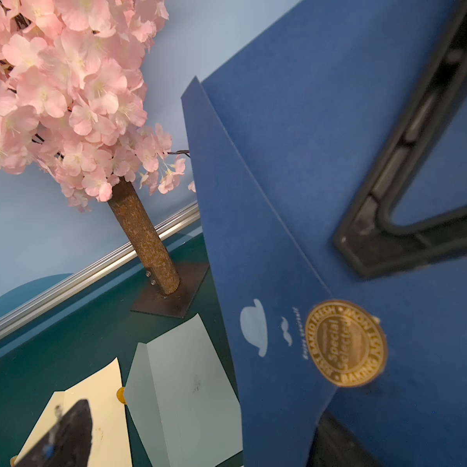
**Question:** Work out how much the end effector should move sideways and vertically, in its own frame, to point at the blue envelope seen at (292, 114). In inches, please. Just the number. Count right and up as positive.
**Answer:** (1.3, 3.4)

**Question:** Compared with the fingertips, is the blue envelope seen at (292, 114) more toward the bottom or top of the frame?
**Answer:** top

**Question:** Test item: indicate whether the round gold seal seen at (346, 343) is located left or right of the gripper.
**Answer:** right

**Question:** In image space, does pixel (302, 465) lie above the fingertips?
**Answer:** no

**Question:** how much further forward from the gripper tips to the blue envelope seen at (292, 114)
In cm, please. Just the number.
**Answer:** 3.8

